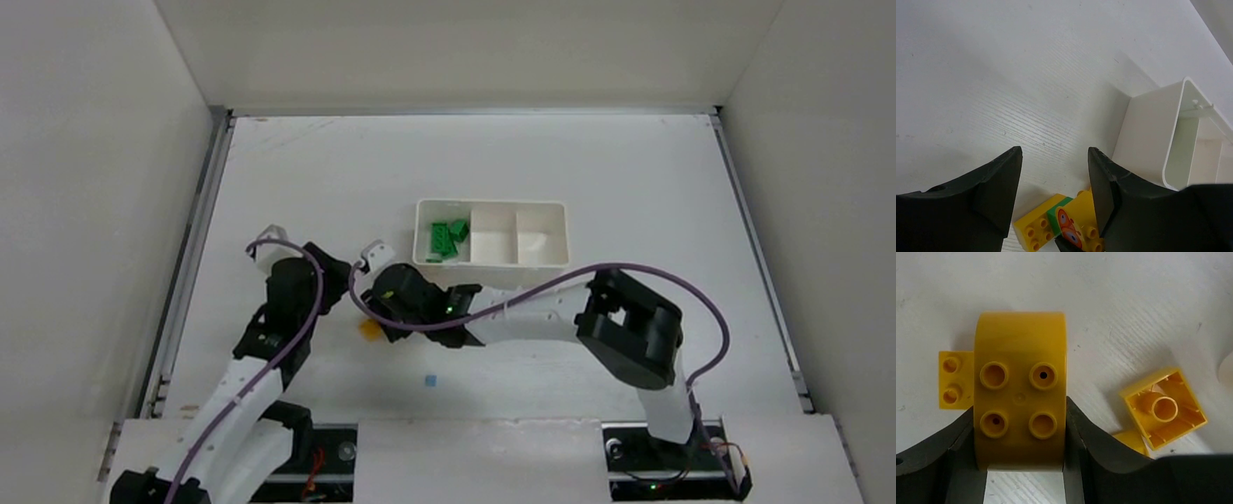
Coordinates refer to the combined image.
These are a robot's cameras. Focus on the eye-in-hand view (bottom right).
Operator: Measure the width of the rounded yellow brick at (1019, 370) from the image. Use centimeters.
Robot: around 3.3 cm
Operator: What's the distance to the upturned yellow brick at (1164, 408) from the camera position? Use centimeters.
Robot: around 15.5 cm
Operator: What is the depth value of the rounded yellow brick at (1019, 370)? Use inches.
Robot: around 4.3 in
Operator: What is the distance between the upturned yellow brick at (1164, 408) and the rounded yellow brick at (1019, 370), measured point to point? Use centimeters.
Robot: around 8.7 cm
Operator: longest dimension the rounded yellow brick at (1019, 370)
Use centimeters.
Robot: around 5.9 cm
